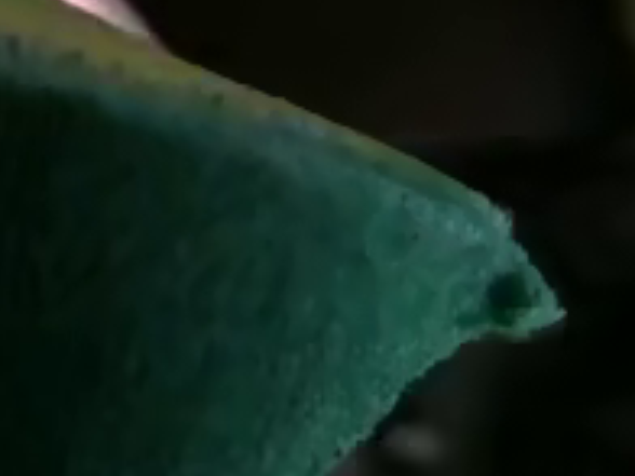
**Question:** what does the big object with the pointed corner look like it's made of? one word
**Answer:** sponge

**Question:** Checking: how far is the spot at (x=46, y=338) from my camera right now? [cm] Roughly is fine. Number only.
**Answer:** 9

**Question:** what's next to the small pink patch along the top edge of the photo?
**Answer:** the object's yellowish edge

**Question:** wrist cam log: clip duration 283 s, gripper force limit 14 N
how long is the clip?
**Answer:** 283 s

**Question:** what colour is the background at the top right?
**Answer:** black or very dark brown

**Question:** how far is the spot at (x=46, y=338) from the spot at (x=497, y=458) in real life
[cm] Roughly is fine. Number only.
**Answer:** 7

